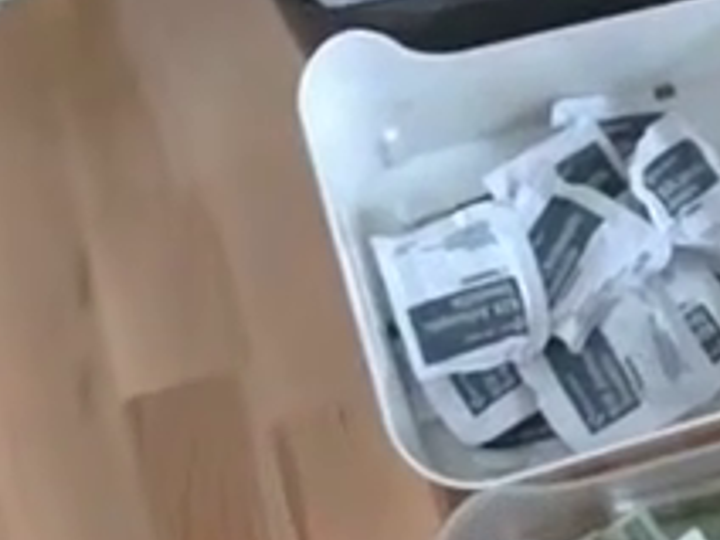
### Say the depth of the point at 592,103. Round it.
15 inches

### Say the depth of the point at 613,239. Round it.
14 inches

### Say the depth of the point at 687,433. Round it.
12 inches

